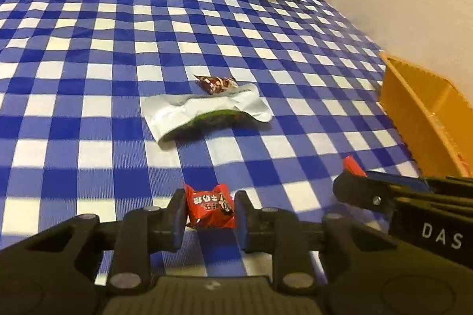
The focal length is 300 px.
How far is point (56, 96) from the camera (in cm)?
25.2
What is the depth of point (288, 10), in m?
0.563
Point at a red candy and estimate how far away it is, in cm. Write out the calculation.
Pixel: (209, 205)
Opposite edges: (209, 190), (209, 228)
Size in the image = 228 - 190 = 38 px
True size: about 1.9 cm
Depth = focal length * true size / size in the image = 300 * 1.9 / 38 = 15.0 cm
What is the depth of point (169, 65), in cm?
33.1
